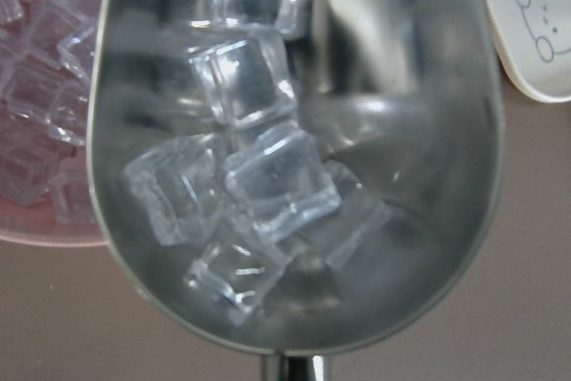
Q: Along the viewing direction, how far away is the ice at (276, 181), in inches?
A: 5
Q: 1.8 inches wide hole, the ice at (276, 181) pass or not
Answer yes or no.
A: Yes.
